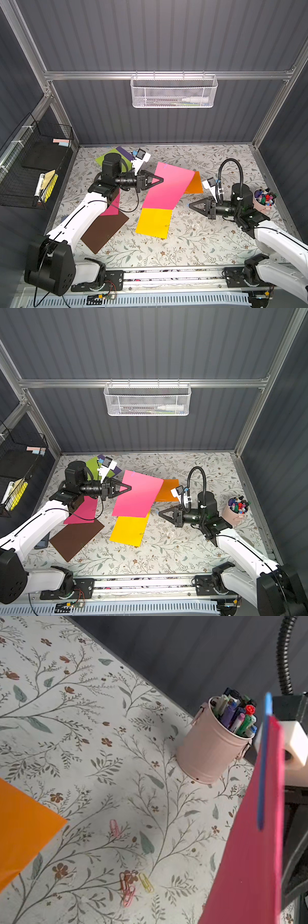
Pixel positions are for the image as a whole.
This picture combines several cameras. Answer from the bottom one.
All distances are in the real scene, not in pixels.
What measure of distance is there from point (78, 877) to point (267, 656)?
51.4cm

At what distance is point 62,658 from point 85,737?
0.170m

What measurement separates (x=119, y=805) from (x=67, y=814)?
0.221 feet

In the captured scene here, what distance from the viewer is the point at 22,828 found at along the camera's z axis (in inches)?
16.78

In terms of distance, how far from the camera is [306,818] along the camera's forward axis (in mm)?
260

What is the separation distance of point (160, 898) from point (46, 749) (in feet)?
0.771

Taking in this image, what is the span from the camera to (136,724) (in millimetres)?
625

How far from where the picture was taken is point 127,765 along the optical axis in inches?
21.86

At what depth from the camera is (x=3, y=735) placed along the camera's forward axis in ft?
1.629

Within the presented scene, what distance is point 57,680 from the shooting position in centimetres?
60.8

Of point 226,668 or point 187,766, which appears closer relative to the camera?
point 187,766

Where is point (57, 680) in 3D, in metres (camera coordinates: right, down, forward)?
(-0.138, -0.134, 0.607)

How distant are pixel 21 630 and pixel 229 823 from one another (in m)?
0.454

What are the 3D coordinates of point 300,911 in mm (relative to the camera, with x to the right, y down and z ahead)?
(234, 216, 510)

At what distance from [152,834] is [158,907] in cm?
9.6

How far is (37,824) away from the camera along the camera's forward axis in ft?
1.427

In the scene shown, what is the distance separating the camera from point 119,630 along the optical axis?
0.786m

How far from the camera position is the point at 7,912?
37.1 centimetres

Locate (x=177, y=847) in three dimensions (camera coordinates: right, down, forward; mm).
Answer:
(38, 101, 495)
